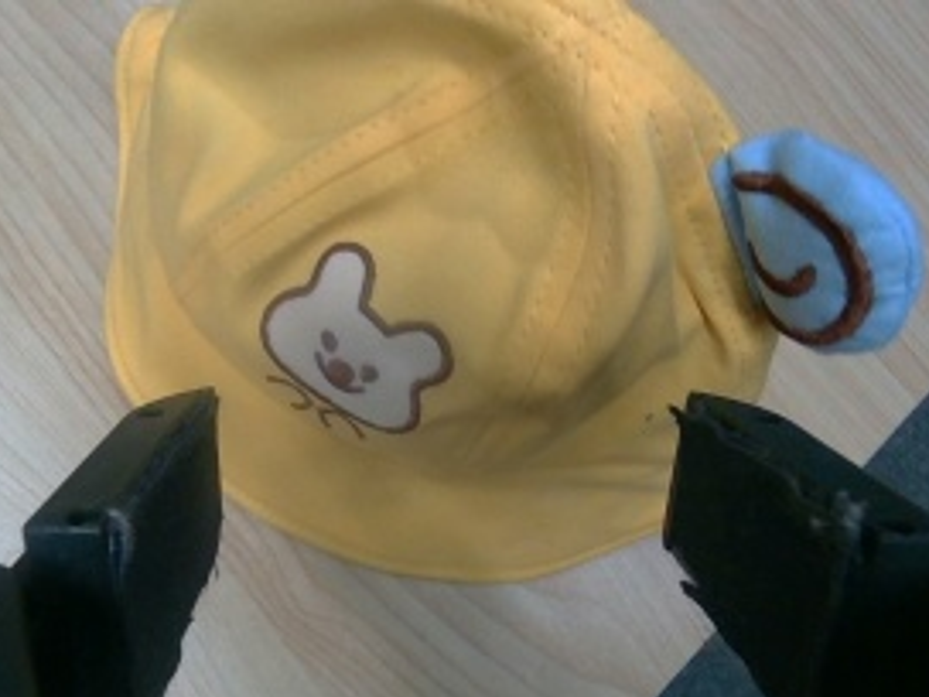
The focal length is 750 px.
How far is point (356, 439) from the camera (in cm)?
19.5
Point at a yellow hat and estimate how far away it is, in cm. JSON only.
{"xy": [425, 261], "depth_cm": 15.5}
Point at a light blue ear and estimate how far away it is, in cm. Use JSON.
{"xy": [821, 227], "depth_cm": 12.3}
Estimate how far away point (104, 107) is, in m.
0.25
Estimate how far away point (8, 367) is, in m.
0.23
